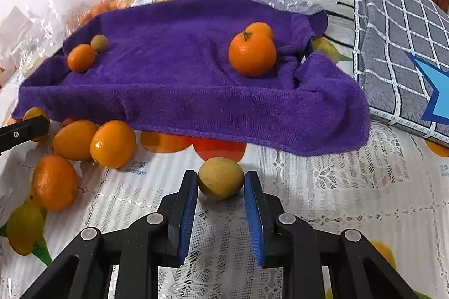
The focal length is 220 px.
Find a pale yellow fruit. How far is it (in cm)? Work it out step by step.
Position in the image: (221, 177)
Edge pixels: (220, 157), (220, 199)
Size in the image = 199 - 157 = 42 px
Actual size: about 2.3 cm
Depth = focal length * actual size / size in the image = 220 * 2.3 / 42 = 12.0 cm
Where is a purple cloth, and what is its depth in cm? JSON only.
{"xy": [163, 75], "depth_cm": 20.9}
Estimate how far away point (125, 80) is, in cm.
21.3
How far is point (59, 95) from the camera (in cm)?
16.8
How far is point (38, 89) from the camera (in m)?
0.176
